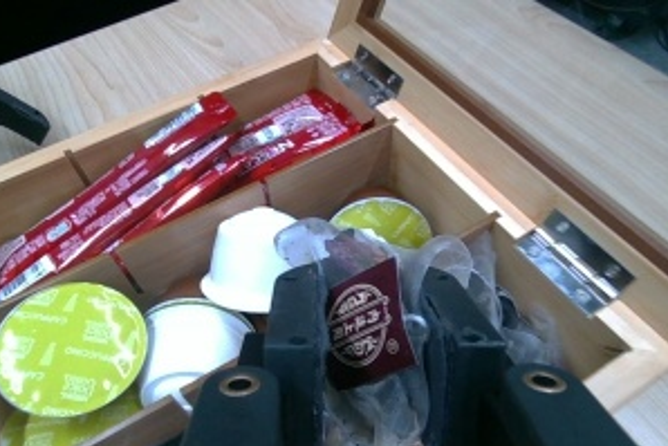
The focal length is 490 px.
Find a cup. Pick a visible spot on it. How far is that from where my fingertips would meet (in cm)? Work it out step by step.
Where the fingertips would meet: pixel (358, 297), depth ≈ 11.2 cm
Cup: pixel (245, 267), depth ≈ 19.3 cm
Ahead = object depth - fingertip depth = 19.3 - 11.2 = 8.1 cm
Right of the fingertips ≈ -3.8 cm
Down from the fingertips ≈ -0.7 cm
Distance = √(ahead² + right² + down²) = √(8.1² + (-3.8)² + (-0.7)²) = 9.0 cm
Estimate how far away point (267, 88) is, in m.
0.261
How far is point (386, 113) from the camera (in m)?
0.232
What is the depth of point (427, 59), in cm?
23.0
